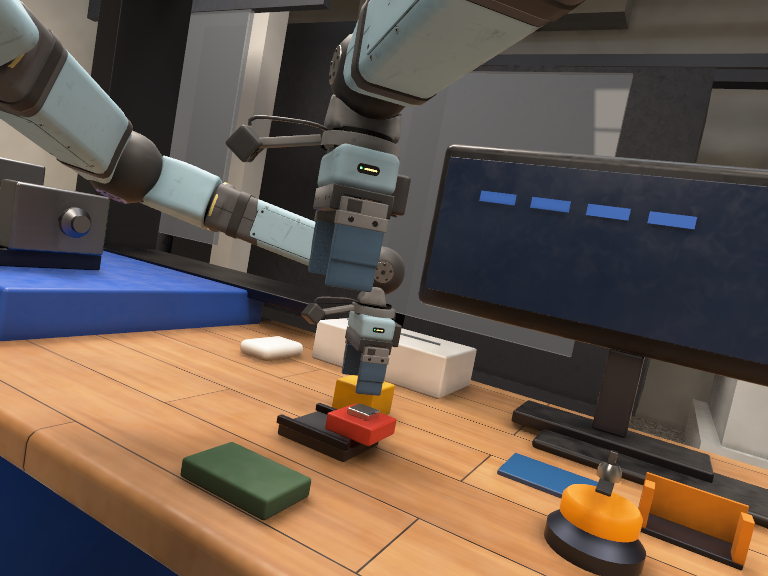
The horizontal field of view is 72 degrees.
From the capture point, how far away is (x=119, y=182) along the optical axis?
724mm

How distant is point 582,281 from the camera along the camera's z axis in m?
0.950

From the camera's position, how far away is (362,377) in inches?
31.22

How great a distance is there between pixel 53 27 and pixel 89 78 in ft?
15.501

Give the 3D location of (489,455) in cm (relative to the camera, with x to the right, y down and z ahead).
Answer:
(17.1, 27.1, 86.3)

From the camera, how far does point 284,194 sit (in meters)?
4.441

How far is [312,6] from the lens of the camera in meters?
3.027

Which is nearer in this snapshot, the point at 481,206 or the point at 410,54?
the point at 410,54

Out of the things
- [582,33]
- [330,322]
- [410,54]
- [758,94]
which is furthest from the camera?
[582,33]

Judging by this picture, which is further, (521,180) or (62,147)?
(521,180)

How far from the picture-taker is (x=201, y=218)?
0.766m

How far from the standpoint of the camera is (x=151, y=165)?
742 mm

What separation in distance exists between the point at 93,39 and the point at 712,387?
5756mm

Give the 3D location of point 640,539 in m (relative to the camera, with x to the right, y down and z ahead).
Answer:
(0.323, 0.317, 0.671)

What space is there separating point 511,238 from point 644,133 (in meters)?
2.742

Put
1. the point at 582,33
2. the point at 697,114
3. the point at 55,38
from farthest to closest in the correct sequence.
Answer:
the point at 582,33 > the point at 697,114 > the point at 55,38

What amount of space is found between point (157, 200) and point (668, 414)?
4697mm

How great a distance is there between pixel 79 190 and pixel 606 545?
1975 millimetres

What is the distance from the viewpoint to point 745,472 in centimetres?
102.7

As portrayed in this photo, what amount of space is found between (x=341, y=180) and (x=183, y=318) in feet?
3.384

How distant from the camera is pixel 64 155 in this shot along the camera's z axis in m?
0.630

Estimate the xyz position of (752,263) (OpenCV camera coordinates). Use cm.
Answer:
(57.4, -3.8, 83.1)

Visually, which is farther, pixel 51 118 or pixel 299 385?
pixel 299 385
